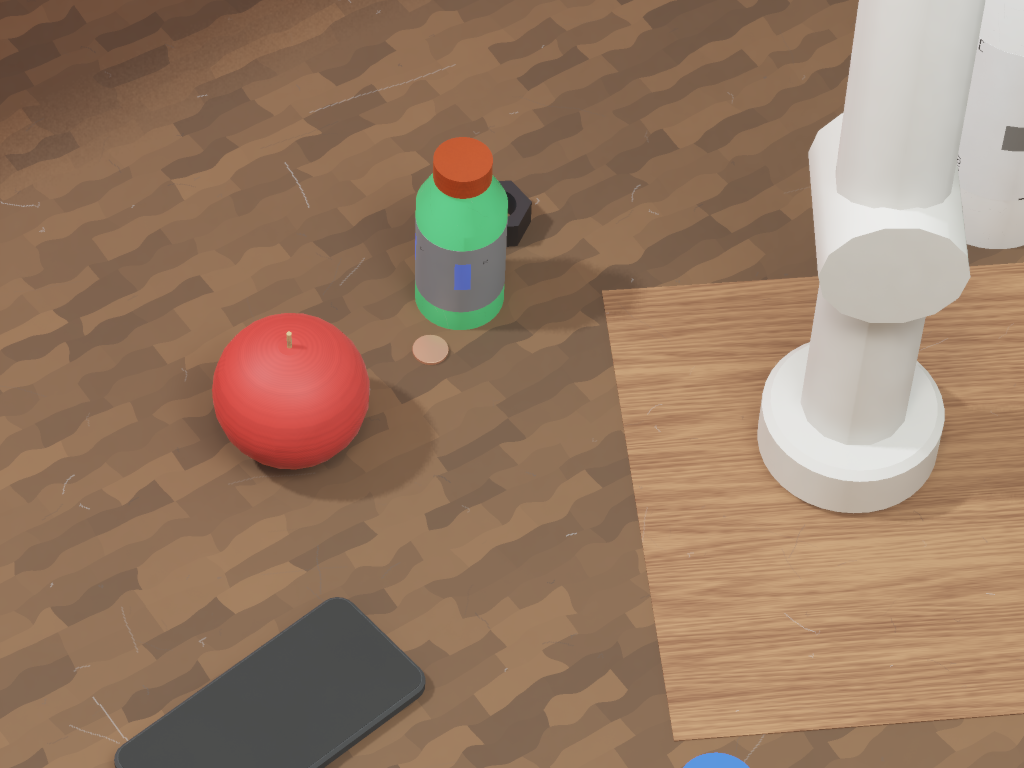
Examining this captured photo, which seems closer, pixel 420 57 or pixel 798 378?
pixel 798 378

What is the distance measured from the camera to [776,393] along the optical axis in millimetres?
1712

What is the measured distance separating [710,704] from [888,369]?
184 mm

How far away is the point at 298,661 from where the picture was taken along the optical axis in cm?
163.9

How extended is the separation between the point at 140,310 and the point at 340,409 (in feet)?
0.521

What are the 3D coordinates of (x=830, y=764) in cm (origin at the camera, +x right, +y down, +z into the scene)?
(15.2, 18.2, 162.2)

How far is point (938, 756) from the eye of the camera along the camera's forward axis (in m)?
1.627

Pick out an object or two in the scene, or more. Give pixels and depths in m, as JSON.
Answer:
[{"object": "coin", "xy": [430, 349], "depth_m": 1.766}, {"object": "phone", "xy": [287, 699], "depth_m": 1.626}]

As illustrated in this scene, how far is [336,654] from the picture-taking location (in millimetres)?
1642

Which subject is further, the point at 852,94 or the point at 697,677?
the point at 697,677

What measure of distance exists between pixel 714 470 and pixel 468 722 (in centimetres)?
19.6

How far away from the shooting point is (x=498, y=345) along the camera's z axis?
5.810 feet

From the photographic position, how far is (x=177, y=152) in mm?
1846

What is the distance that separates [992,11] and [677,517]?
0.297m

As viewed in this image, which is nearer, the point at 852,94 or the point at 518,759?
the point at 852,94

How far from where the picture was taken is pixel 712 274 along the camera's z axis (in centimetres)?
180.4

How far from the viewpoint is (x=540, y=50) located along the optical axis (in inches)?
74.79

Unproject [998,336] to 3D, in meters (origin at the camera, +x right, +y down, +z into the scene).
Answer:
(0.255, -0.025, 1.783)
